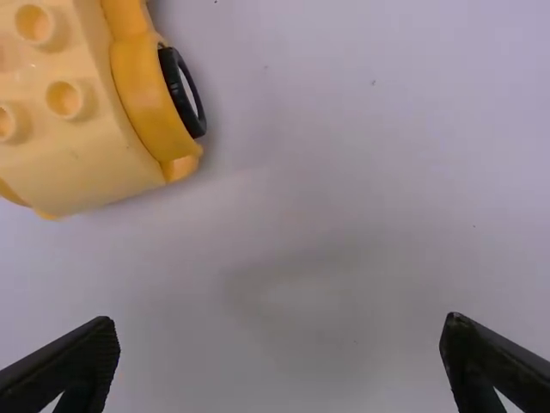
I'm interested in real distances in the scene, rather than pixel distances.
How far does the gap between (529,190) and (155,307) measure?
5.63 inches

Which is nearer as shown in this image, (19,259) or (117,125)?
(117,125)

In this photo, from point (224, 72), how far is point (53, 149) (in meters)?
0.06

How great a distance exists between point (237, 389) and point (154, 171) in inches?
3.59

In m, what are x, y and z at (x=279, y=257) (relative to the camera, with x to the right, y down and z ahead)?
(0.001, 0.017, 0.123)

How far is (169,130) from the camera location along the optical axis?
3.47 inches

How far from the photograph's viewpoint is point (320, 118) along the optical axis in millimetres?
115

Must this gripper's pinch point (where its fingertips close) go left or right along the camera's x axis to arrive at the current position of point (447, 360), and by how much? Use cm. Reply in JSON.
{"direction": "right", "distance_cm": 4.6}

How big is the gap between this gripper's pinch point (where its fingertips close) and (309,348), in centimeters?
4.0

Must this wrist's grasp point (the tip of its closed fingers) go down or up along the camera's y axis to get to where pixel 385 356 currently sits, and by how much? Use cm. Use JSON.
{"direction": "down", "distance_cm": 2.2}

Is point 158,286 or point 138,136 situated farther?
point 158,286

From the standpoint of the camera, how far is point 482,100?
4.52 inches

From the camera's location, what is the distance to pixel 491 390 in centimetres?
8.1

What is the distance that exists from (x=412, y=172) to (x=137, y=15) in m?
0.10

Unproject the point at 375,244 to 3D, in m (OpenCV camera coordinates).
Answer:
(0.036, 0.012, 0.123)

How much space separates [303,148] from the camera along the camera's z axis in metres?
0.12

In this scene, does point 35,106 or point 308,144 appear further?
point 308,144

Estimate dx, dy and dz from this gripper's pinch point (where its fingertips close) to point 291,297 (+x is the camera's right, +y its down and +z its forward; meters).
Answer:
(0.005, -0.003, 0.030)

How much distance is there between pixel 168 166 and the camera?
0.321 feet

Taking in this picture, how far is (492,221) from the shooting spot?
0.400ft

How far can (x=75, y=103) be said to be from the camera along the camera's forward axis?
0.08m

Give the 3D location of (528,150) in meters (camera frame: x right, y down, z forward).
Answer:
(0.089, -0.021, 0.118)

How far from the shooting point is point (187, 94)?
0.09m

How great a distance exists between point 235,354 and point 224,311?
0.02 meters

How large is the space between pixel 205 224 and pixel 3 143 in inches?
2.41
